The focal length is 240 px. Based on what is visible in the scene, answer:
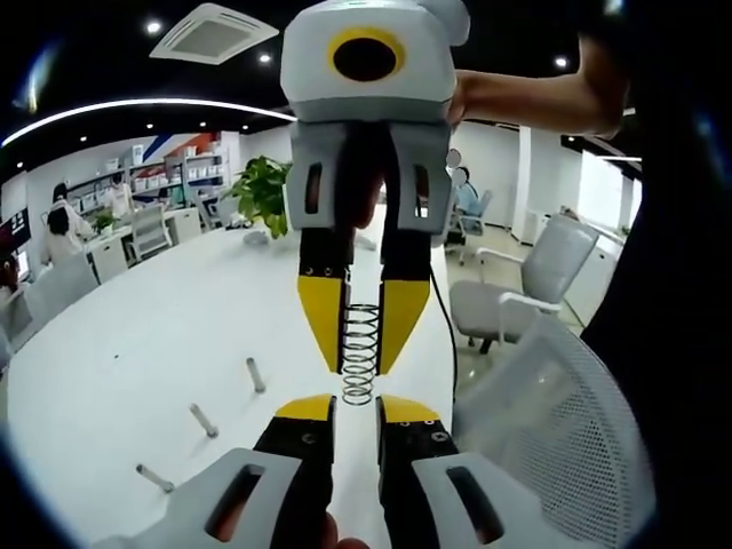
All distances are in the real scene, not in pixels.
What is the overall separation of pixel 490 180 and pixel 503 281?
130.39 inches

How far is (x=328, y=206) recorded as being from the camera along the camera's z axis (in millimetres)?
106

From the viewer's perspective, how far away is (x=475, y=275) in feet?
8.750

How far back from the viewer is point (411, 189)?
10.4 cm

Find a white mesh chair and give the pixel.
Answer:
(561, 435)

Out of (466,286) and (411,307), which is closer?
(411,307)

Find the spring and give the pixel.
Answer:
(360, 337)

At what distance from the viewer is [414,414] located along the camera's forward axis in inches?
3.39

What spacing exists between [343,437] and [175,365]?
30.6 centimetres

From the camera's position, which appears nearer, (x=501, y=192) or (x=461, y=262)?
(x=461, y=262)

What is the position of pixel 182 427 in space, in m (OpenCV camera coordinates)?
(-0.233, 0.186, 0.211)

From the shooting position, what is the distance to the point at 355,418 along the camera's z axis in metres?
0.265

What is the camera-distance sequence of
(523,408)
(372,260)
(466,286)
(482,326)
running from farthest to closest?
(466,286) > (482,326) > (372,260) > (523,408)

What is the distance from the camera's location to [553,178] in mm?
3339

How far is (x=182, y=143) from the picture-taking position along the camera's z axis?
3802mm

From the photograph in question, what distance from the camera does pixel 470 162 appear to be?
449.1cm

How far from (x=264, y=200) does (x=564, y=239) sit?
124.8cm

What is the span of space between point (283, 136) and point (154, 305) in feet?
21.446

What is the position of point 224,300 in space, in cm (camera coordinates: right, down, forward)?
(-31.9, 3.6, 50.8)
